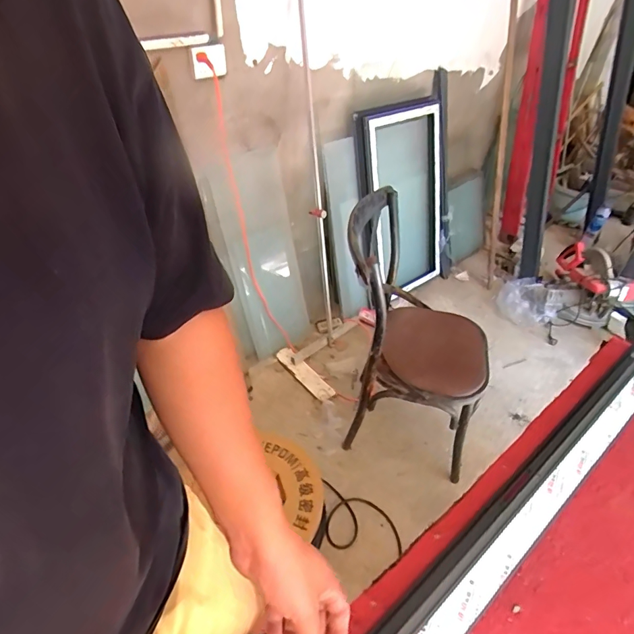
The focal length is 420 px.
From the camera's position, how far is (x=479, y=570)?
487 mm

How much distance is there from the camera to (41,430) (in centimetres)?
19.6

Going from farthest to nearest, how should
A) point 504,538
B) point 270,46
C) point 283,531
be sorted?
point 270,46, point 504,538, point 283,531

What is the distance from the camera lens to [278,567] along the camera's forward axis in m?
0.391

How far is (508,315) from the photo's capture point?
6.804 feet

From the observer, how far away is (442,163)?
2128 millimetres

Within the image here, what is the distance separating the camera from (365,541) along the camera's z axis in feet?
4.424

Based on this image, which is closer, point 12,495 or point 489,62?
point 12,495

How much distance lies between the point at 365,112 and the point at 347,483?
55.39 inches

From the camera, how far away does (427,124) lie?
1974 mm

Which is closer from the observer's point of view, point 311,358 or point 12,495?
point 12,495

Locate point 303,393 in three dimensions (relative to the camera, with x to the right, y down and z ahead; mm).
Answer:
(-57, 315, 1741)

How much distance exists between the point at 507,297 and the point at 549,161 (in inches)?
33.74

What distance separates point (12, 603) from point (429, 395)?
3.741 feet

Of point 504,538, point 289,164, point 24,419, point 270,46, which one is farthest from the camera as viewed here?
point 289,164

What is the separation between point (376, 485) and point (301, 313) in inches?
34.56

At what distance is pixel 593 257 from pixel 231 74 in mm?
1764

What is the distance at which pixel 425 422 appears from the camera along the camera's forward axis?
1.619 metres

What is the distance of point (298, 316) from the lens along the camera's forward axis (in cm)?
207.0

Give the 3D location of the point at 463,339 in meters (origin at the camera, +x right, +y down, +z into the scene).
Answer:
(0.486, 0.075, 1.407)

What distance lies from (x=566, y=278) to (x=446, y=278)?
57.1 cm

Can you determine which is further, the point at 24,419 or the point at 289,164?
the point at 289,164

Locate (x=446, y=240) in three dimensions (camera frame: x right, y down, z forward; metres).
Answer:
(0.688, -0.408, 2.254)
